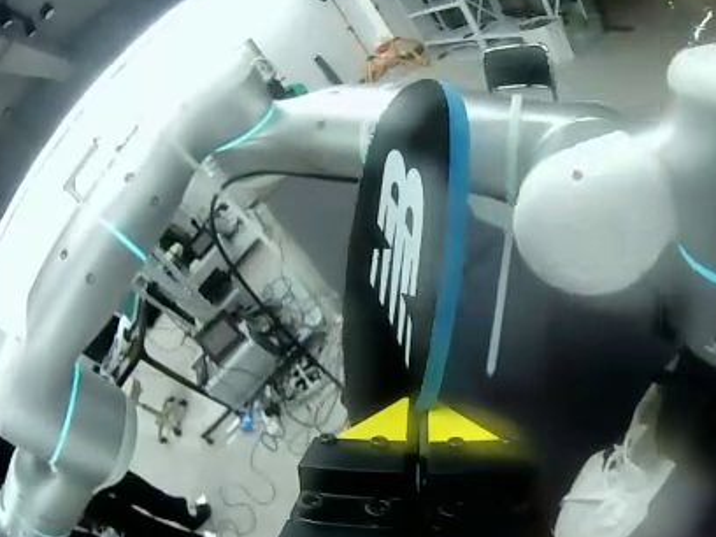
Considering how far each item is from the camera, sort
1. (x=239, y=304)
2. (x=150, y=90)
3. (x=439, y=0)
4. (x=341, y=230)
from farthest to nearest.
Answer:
(x=439, y=0)
(x=150, y=90)
(x=239, y=304)
(x=341, y=230)

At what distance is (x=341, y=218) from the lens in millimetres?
1155

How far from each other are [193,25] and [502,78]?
3899mm

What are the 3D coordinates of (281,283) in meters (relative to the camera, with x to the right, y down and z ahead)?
(-0.537, 0.103, 2.566)

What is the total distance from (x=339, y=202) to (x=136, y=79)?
3857 millimetres

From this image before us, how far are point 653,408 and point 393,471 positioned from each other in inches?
15.43

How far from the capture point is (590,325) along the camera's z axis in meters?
0.488

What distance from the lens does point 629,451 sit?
262 millimetres

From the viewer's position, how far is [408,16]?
167.66 inches

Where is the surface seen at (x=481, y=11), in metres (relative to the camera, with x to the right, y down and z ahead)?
(1.345, -3.125, 3.513)

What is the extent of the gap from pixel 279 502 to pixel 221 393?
69.9 centimetres

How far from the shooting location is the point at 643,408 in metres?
0.304

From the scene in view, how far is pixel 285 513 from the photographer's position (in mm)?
1472

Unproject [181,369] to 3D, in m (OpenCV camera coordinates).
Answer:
(-1.554, 0.851, 2.878)

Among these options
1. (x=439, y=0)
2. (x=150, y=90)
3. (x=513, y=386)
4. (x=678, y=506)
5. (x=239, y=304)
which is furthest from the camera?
(x=439, y=0)

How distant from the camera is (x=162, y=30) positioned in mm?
3213

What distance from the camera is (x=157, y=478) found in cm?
222.5

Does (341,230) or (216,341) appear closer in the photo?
(341,230)

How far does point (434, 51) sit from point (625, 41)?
2.774 m

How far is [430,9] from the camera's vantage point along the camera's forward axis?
12.699ft

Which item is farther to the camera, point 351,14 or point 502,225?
point 351,14

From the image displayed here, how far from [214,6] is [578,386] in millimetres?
4880
